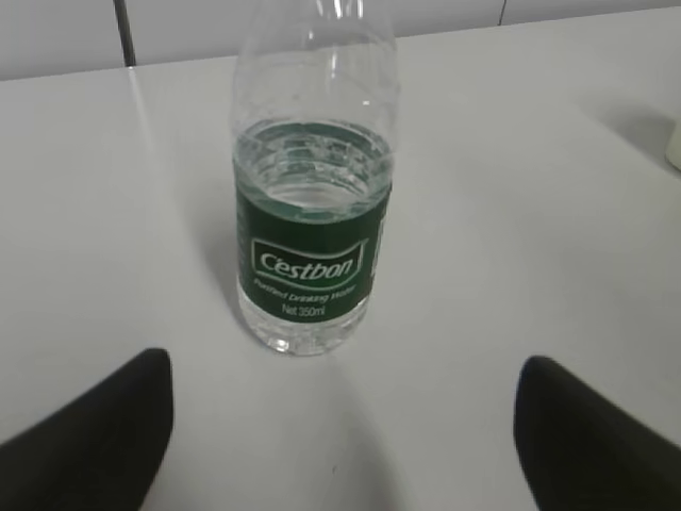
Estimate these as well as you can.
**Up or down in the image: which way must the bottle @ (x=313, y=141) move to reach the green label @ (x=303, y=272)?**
down

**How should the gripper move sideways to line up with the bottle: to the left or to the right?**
left

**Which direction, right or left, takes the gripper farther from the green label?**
right

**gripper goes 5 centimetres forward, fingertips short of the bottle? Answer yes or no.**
yes

